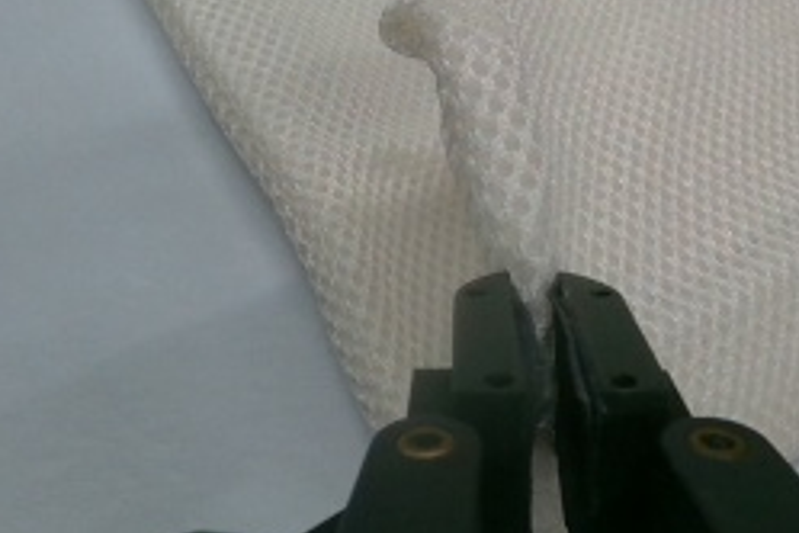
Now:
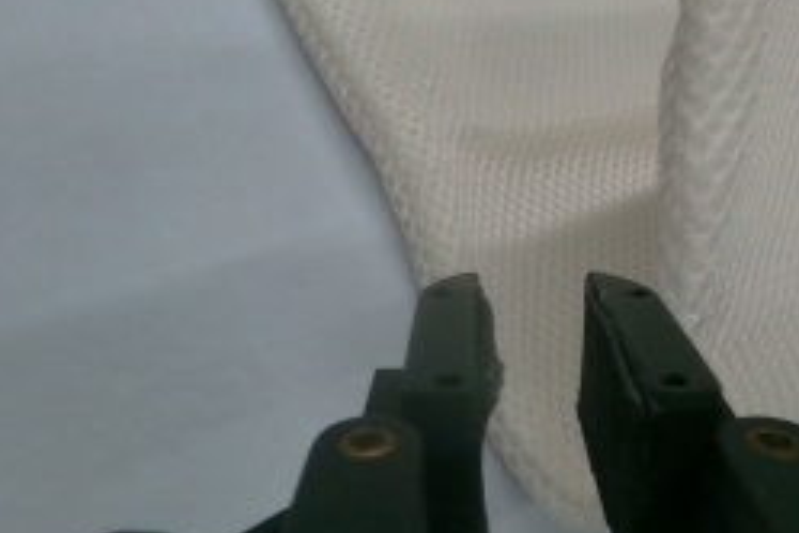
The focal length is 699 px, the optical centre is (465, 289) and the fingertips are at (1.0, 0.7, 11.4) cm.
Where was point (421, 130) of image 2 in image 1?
[318, 163]
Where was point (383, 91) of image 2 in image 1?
[273, 125]
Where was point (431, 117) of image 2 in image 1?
[332, 145]
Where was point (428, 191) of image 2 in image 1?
[329, 234]
